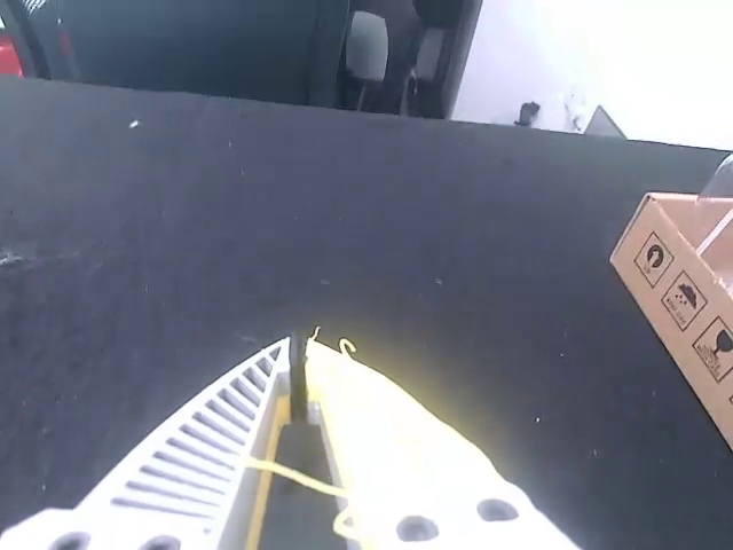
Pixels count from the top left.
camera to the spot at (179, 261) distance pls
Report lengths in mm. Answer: Looks like 290 mm.
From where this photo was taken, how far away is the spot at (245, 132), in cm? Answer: Somewhere near 40.3 cm.
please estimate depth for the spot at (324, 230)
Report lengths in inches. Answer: I'd say 12.9 in.
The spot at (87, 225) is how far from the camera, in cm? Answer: The depth is 30.4 cm.
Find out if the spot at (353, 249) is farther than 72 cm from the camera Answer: no
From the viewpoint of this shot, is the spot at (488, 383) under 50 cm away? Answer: yes
